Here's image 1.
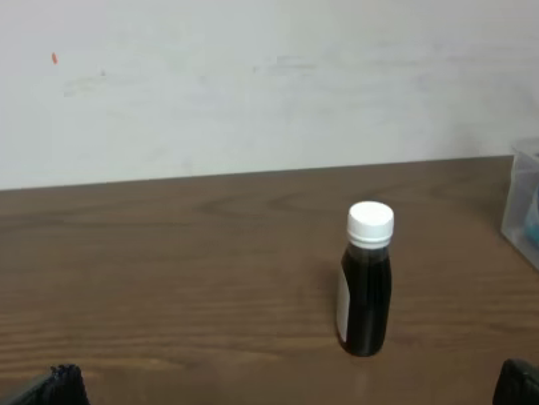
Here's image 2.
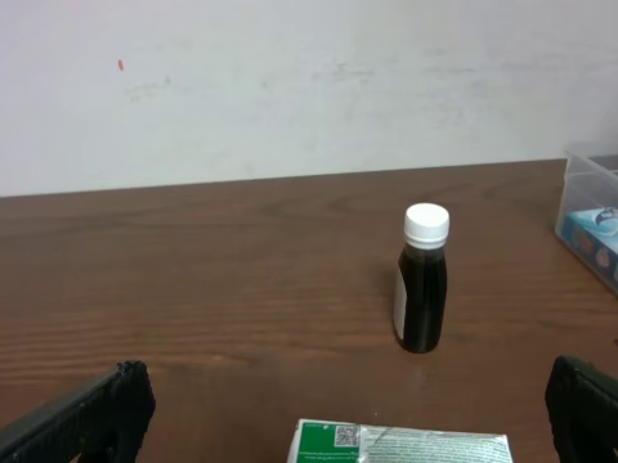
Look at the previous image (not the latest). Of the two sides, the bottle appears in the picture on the right.
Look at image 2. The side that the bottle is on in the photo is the right.
